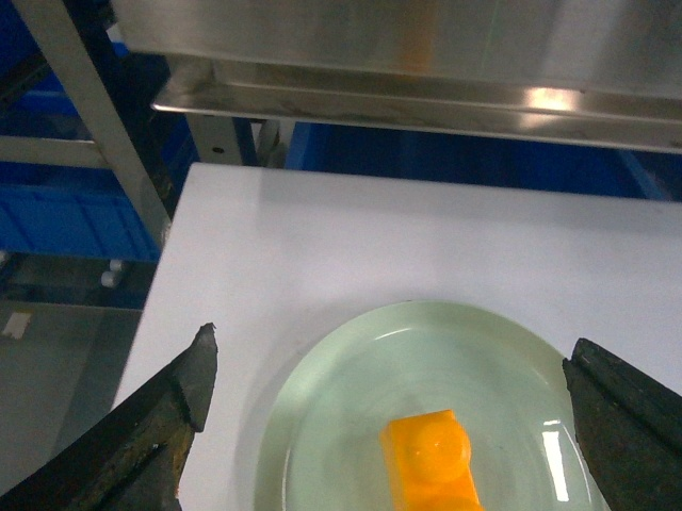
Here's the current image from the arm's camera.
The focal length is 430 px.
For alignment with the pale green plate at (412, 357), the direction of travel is right.
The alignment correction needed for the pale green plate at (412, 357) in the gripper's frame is 2.7 cm right and 9.7 cm down.
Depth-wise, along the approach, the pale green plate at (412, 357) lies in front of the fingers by 10.7 cm.
